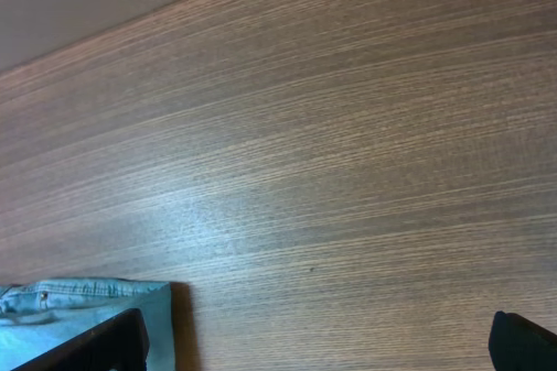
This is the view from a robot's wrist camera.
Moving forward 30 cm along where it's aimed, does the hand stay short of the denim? nope
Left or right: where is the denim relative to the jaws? left
